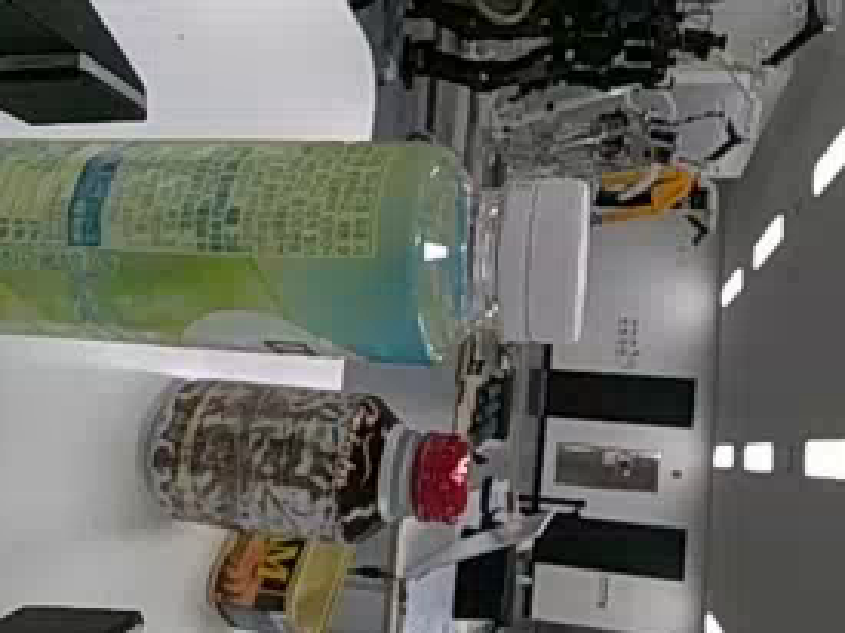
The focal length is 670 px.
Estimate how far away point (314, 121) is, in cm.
42.2
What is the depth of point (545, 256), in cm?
15.9
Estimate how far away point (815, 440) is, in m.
5.015
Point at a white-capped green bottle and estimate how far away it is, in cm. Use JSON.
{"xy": [321, 250], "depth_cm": 14.7}
